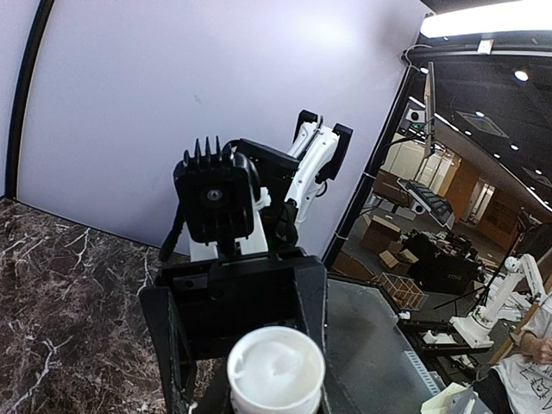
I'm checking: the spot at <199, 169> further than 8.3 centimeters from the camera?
yes

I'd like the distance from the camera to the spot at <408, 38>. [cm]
around 68.1 centimeters

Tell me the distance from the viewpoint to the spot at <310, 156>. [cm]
around 41.3 centimeters

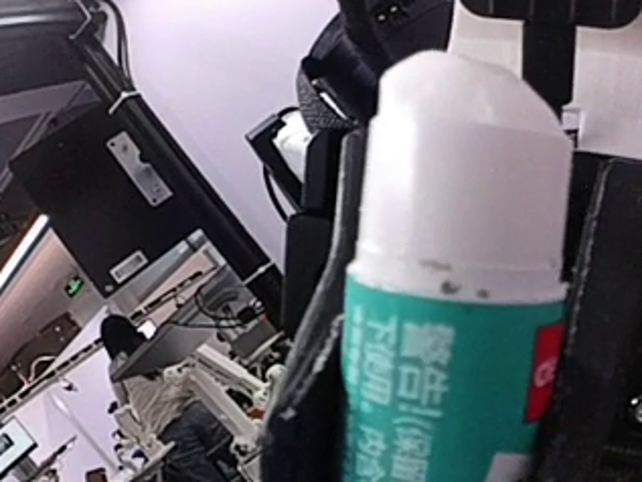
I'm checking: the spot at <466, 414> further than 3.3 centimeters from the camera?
yes

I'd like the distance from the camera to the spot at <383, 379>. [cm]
around 6.4 centimeters

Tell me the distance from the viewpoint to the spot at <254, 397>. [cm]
around 132.4 centimeters

